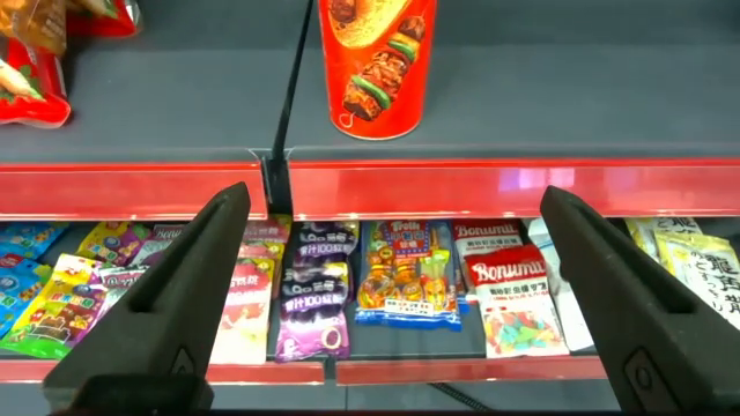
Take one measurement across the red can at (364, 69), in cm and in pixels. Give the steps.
True size ~ 6.0 cm
Endpoints: (326, 69), (427, 69)
Size in pixels = 427 - 326 = 101 px
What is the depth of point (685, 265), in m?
0.63
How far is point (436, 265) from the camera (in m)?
0.62
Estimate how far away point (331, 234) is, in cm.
67.0
